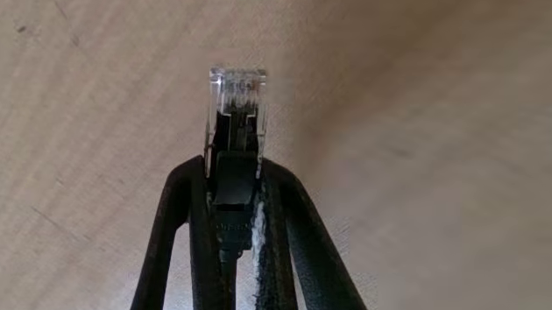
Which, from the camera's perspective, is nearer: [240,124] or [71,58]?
[240,124]

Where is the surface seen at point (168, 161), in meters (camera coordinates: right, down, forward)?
(-0.030, 0.002, 0.159)

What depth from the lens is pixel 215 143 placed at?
123 millimetres

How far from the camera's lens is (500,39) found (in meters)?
0.119

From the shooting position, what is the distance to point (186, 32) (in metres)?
0.146

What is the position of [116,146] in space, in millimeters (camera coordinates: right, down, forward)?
(-48, -3, 165)

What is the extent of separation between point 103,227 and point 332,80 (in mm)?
89

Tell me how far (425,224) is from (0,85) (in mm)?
137

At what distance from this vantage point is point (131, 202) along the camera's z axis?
6.63 inches

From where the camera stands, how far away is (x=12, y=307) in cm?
21.0

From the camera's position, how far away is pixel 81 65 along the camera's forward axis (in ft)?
0.534

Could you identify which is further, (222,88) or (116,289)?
(116,289)

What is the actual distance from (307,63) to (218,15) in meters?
0.026

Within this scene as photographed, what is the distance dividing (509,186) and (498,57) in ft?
0.086

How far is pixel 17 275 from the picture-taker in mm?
203

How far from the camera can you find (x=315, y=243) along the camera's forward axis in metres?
0.106
